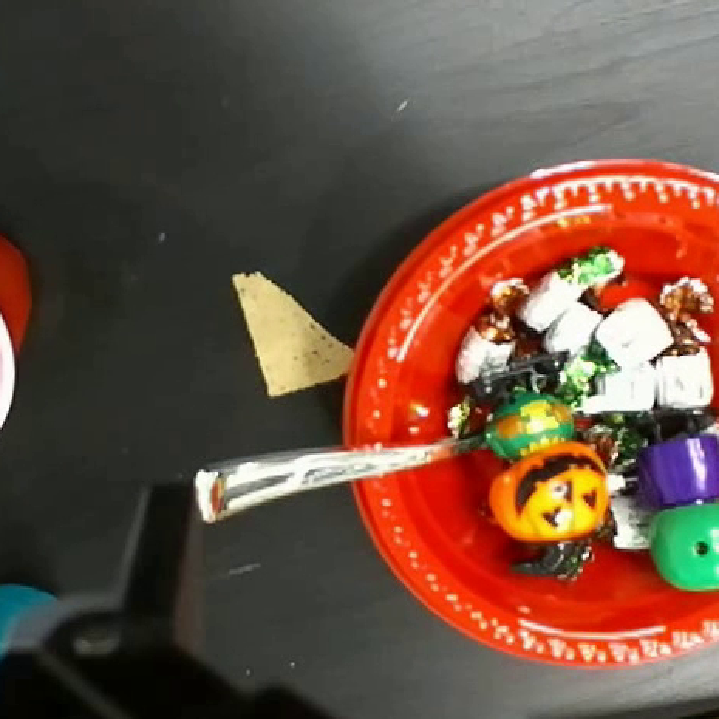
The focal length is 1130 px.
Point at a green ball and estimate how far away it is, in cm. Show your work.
Location: (702, 543)
Edge pixels: (697, 504), (704, 589)
Size in the image = √((704 − 697)² + (589 − 504)²) = 85 px
Physical size ≈ 2.9 cm
Depth = focal length × physical size ÷ size in the image = 1130 × 2.9 ÷ 85 = 38.6 cm
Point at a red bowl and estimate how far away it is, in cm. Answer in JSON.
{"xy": [688, 226], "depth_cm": 36.7}
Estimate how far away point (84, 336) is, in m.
0.431
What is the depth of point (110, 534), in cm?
45.0
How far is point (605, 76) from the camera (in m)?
0.401
